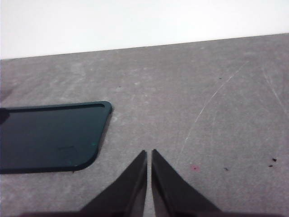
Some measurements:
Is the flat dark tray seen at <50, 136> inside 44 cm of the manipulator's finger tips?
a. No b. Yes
b
